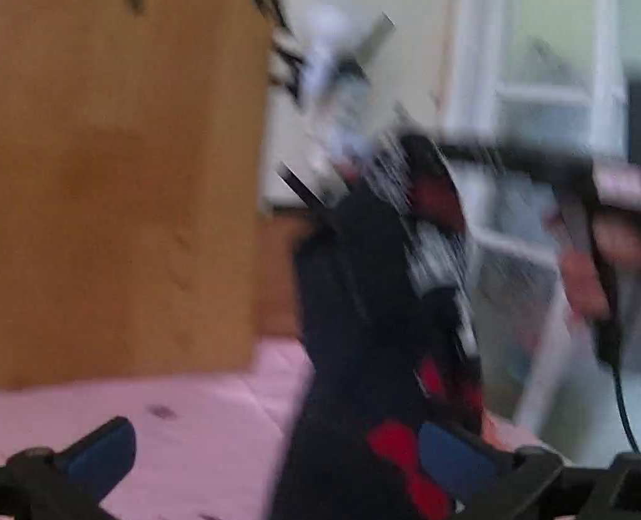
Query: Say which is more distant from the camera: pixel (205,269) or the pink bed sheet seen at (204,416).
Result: That would be pixel (205,269).
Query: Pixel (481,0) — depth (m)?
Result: 0.793 m.
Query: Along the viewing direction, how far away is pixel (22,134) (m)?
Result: 0.469 m or so.
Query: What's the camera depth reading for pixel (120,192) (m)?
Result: It's 0.557 m away.
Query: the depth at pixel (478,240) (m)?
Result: Pixel (478,240) sits about 0.839 m away.
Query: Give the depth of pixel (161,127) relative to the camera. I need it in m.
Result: Around 0.570 m.
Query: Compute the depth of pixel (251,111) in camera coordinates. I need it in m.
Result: Pixel (251,111) sits about 0.638 m away.
